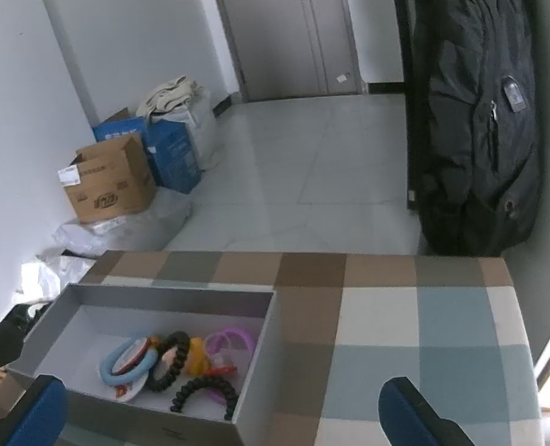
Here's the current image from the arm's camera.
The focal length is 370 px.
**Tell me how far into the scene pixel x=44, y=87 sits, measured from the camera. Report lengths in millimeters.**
about 1067 mm

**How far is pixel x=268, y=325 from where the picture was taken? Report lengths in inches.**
about 8.4 in

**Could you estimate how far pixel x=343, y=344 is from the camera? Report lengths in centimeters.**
about 26.5 cm

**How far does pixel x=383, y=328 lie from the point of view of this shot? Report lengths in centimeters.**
about 27.1 cm

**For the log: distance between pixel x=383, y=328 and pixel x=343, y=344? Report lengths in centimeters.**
about 3.5 cm

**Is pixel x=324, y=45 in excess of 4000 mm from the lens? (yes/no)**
no

